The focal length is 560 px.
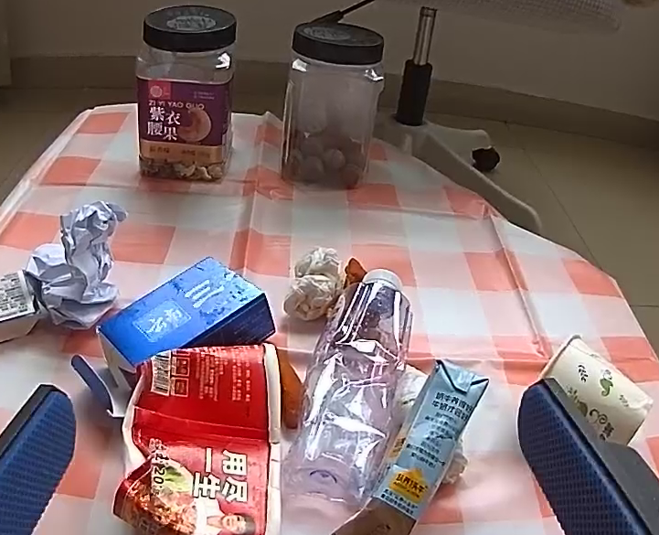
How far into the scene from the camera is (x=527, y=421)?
4.47 inches

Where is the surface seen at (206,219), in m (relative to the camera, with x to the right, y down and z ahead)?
(-0.116, -0.044, 0.522)

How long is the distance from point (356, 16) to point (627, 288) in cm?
91.2

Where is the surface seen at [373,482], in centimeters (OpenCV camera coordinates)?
(2.6, 12.3, 30.7)

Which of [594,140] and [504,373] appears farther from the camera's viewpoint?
[594,140]

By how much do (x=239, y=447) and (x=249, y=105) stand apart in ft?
3.88

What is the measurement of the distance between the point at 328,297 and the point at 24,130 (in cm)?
108.0

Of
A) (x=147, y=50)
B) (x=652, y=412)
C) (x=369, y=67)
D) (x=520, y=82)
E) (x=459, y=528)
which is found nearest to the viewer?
(x=459, y=528)

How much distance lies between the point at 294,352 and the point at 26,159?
3.136 feet

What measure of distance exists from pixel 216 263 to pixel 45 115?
1.10 m

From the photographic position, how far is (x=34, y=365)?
0.36 metres

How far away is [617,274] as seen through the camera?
3.264ft

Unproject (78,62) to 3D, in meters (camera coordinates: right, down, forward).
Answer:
(-0.666, -0.541, 1.322)

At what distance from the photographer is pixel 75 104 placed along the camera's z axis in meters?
1.29

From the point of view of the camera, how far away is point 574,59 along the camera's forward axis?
4.602 ft

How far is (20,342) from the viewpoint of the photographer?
0.38m

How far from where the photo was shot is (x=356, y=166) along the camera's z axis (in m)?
0.60

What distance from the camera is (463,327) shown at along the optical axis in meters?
0.45

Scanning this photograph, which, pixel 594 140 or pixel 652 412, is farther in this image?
pixel 594 140

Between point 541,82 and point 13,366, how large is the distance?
1488mm

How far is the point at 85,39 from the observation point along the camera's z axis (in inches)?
50.60

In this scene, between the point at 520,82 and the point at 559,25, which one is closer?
the point at 559,25

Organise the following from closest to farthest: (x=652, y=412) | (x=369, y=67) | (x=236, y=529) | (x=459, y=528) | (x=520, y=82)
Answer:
(x=236, y=529), (x=459, y=528), (x=652, y=412), (x=369, y=67), (x=520, y=82)
